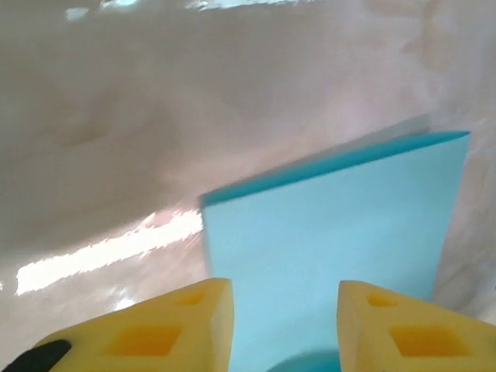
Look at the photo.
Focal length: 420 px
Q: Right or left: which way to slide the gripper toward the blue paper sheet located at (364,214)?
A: Right.
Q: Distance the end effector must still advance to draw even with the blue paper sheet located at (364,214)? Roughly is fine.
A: Roughly 5 centimeters.
